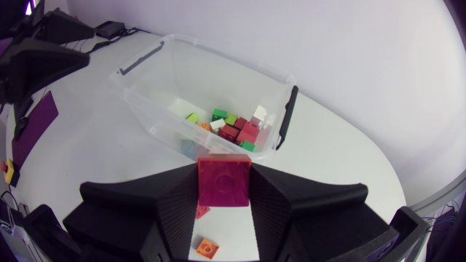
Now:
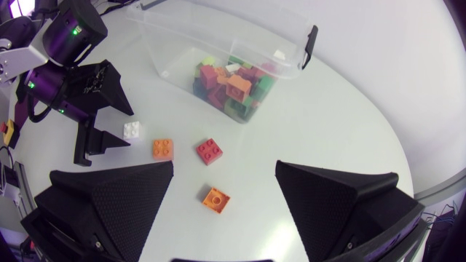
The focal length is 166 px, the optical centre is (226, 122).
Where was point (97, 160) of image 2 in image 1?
hidden
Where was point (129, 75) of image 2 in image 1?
[119, 130]
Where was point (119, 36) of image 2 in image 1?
[106, 81]
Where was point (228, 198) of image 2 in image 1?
[217, 247]
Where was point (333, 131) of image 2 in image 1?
[317, 173]
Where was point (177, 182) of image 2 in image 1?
hidden
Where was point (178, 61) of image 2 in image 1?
[162, 129]
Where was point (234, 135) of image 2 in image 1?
hidden
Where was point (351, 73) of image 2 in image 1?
[337, 105]
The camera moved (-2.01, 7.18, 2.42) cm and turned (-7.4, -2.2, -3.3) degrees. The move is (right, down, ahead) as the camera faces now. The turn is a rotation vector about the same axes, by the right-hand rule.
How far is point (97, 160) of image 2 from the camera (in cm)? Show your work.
Same point in image 1: hidden, so can't triangulate
Depth ≈ 24.1 cm
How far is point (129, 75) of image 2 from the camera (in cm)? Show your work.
Same point in image 1: (119, 130)
Lens distortion: too large to triangulate
Depth ≈ 34.2 cm
